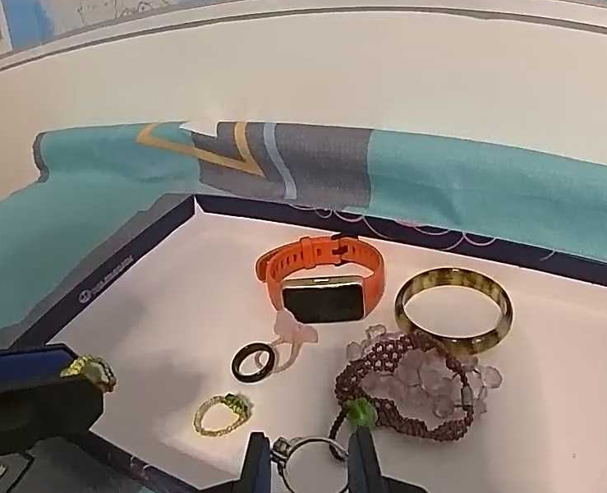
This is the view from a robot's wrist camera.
Relative to the surface at (90, 393), the surface at (279, 99) is further back by 273 mm.
Between the surface at (193, 341) and the surface at (92, 136), the lens is nearest to the surface at (193, 341).
Comparing how far the surface at (521, 103) and the surface at (328, 301) are from the camera, the nearer is the surface at (328, 301).
